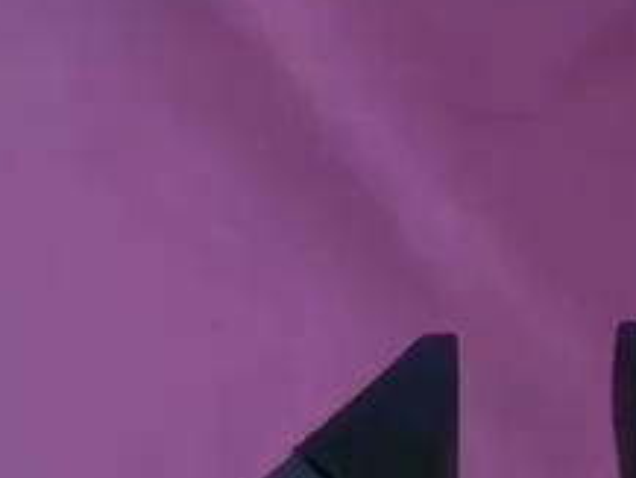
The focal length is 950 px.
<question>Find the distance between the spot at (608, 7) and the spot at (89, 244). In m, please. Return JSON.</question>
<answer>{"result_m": 0.109}</answer>
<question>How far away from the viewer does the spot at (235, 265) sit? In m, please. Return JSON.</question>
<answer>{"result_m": 0.185}</answer>
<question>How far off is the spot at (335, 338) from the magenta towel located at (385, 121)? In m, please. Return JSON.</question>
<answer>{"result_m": 0.043}</answer>
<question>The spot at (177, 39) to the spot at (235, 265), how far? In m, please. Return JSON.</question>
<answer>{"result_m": 0.047}</answer>
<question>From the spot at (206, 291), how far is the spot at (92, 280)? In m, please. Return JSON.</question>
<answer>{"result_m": 0.022}</answer>
